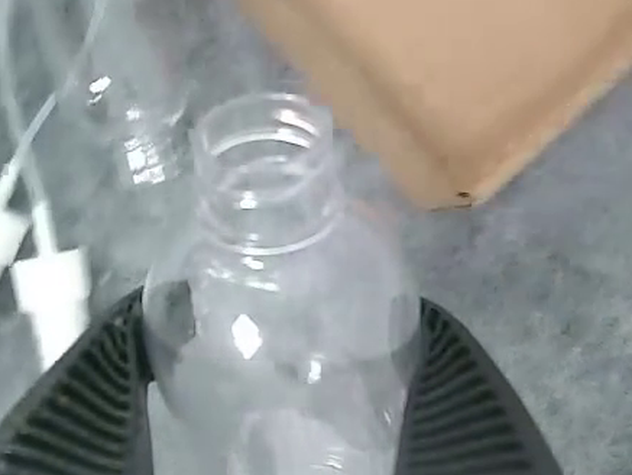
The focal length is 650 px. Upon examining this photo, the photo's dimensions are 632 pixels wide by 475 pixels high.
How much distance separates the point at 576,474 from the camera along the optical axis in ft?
0.83

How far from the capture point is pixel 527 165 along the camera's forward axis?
254 millimetres

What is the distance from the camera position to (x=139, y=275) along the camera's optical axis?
0.23m

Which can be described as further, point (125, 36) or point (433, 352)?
point (125, 36)

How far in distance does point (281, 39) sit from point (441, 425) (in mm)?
169

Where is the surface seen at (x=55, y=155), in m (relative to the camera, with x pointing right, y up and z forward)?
(-0.094, 0.029, 0.232)

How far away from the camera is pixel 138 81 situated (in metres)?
0.24

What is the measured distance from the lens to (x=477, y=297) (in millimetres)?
249

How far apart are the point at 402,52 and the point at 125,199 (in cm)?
11.8

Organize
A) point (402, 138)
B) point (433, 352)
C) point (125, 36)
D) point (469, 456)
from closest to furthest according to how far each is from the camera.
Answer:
point (469, 456)
point (433, 352)
point (402, 138)
point (125, 36)

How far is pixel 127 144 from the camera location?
23.5cm

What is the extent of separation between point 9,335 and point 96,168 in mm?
65

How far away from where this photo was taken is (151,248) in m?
0.24

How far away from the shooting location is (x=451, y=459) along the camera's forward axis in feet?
0.30

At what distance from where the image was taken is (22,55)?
0.23 meters

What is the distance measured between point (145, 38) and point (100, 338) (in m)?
0.16

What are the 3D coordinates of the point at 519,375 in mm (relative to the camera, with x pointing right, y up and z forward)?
(76, -52, 250)

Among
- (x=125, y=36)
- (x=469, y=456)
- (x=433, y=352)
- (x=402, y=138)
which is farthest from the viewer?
(x=125, y=36)

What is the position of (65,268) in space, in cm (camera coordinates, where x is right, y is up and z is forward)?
(-8.4, -1.0, 21.9)

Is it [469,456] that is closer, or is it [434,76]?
[469,456]

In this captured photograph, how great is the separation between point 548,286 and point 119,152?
16.9 centimetres

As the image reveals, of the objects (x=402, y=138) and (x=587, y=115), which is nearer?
(x=402, y=138)

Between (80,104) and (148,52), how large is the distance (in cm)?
3.1
